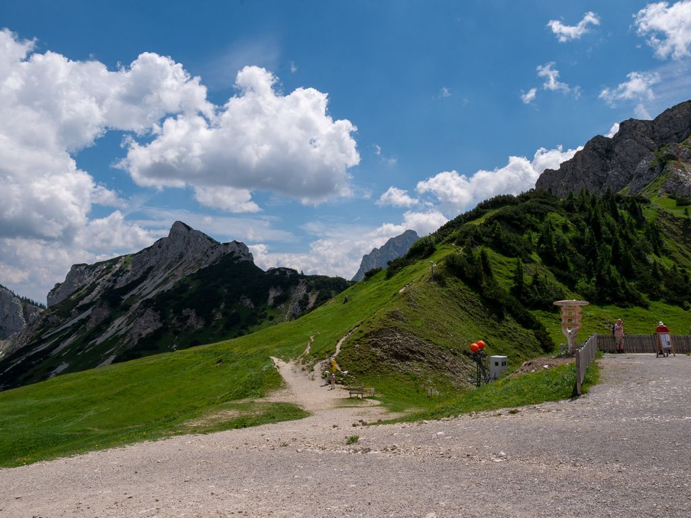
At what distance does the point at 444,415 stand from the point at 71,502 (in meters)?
15.9

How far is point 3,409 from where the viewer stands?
53094mm

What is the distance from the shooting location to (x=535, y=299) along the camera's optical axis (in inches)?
2655

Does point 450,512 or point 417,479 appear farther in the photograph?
point 417,479

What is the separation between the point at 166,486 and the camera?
1436 cm

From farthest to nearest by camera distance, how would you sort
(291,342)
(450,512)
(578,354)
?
(291,342), (578,354), (450,512)

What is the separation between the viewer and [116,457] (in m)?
21.1

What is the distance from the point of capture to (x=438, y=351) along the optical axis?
4588cm

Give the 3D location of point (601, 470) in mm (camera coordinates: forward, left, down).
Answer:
(11133, -6858, 5672)

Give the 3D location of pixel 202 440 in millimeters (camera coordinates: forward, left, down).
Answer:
(23234, 7968, 10139)

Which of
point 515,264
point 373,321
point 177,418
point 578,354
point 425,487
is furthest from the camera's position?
point 515,264

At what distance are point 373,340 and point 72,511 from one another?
36217mm

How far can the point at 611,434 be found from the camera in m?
14.1

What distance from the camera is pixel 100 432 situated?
37531 millimetres

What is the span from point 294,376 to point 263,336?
31.1 meters

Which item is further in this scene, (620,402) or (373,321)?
(373,321)

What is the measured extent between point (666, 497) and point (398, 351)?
35.8 metres

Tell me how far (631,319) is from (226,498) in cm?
7630

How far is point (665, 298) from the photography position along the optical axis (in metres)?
77.9

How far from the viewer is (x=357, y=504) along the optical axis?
1062 centimetres

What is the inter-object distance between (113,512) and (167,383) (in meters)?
46.2

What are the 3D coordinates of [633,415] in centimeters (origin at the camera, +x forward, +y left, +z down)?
(1623, -1127, 611)

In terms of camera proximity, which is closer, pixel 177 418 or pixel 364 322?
pixel 177 418
